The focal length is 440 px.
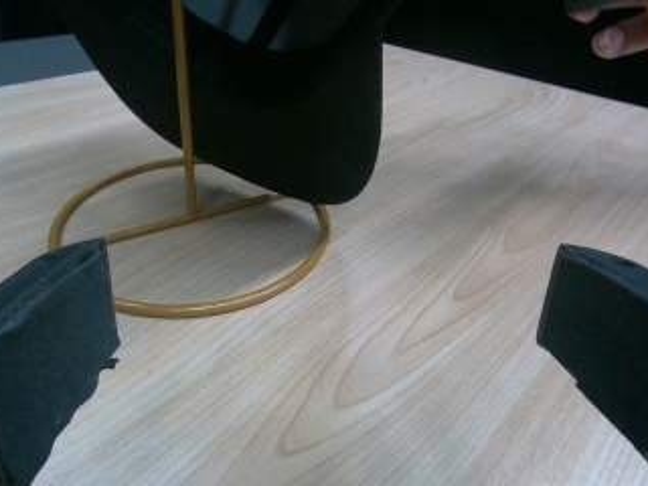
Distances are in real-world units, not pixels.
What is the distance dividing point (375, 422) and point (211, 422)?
60 millimetres

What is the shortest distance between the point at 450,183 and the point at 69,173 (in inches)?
10.64

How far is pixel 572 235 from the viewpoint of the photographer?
0.28 meters

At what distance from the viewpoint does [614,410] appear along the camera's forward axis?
0.240 ft

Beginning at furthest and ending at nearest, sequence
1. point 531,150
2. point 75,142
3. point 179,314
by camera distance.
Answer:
point 531,150
point 75,142
point 179,314

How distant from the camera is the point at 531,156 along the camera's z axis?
14.67 inches

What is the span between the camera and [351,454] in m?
0.15

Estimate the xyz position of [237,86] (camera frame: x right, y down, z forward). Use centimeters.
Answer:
(-3.9, -7.1, 19.6)

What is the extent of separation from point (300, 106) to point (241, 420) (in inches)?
4.94

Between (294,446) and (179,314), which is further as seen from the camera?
(179,314)

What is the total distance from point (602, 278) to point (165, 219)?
232 millimetres

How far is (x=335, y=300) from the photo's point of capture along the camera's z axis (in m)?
0.21

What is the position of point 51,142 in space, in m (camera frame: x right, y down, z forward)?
(-0.216, -0.080, 0.330)

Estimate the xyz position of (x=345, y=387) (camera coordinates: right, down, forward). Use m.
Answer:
(0.008, 0.057, 0.175)

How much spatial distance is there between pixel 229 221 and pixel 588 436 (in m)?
0.20

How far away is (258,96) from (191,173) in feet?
0.22

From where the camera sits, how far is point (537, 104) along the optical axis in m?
0.49

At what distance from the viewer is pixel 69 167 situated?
0.30 metres

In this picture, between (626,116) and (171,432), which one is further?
(626,116)

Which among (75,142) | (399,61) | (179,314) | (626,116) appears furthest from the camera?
(399,61)

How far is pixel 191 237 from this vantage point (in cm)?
24.5

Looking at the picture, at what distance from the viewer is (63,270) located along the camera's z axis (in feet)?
0.24
